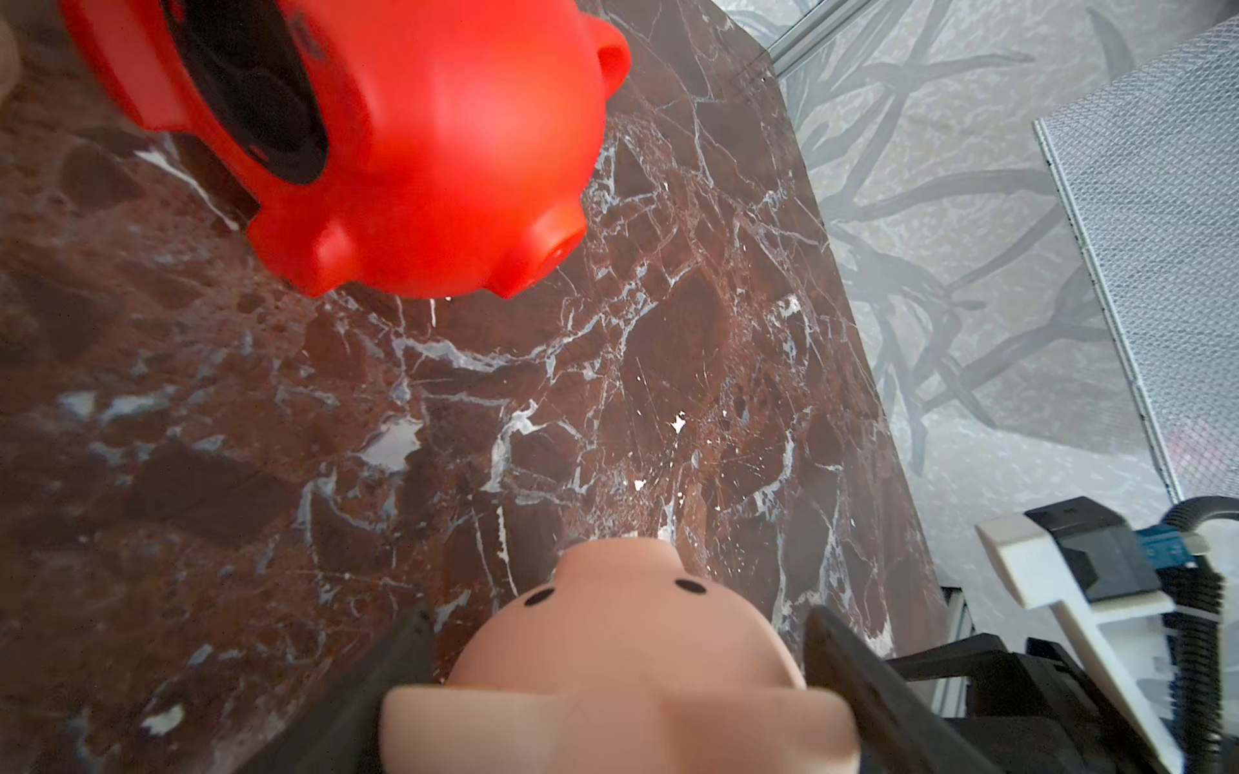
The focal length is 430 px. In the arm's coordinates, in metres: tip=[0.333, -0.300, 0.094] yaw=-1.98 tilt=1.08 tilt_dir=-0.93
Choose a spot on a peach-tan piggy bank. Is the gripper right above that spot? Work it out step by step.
Peach-tan piggy bank: at (630, 670)
Going straight down, the gripper lands at: (616, 630)
Gap right in the picture ~ -0.009 m (measured parallel to the ground, though from here the point appears right of the landing spot)
Gap up in the picture ~ -0.005 m
Picture right, in the arm's axes = (cos(yaw), sin(yaw)) = (cos(-1.98), sin(-1.98)) = (-0.398, -0.917)
Picture up, in the arm's axes = (-sin(yaw), cos(yaw)) = (0.917, -0.398)
Move = gap right * picture right + gap up * picture up = -0.009 * (-0.398, -0.917) + (-0.005) * (0.917, -0.398) = (-0.001, 0.010) m
Target = tip + move = (0.333, -0.300) + (-0.001, 0.010) = (0.332, -0.290) m
Distance to move = sqrt((-0.001)**2 + 0.010**2) = 0.010 m
Lined up (within 0.02 m)? 0.010 < 0.02, so yes
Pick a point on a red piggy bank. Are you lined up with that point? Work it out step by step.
Red piggy bank: at (402, 124)
Going straight down, the gripper lands at: (616, 630)
Gap right in the picture ~ -0.063 m
Gap up in the picture ~ 0.086 m
Picture right, in the arm's axes = (cos(yaw), sin(yaw)) = (cos(-1.98), sin(-1.98)) = (-0.398, -0.917)
Picture up, in the arm's axes = (-sin(yaw), cos(yaw)) = (0.917, -0.398)
Move = gap right * picture right + gap up * picture up = -0.063 * (-0.398, -0.917) + 0.086 * (0.917, -0.398) = (0.104, 0.024) m
Target = tip + move = (0.333, -0.300) + (0.104, 0.024) = (0.437, -0.276) m
Distance to move = sqrt(0.104**2 + 0.024**2) = 0.107 m
Lined up (within 0.02 m)? 0.107 >= 0.02, so no
